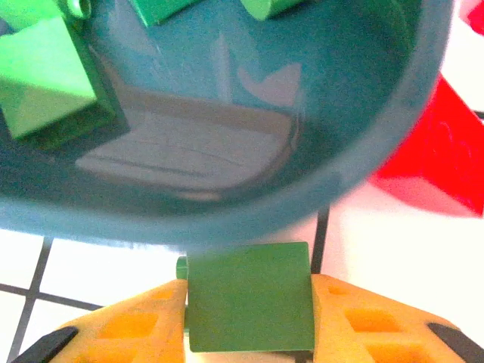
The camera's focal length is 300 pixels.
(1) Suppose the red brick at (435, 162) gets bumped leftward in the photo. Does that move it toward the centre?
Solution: yes
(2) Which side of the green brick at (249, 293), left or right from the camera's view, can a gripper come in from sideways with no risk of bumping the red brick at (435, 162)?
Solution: left
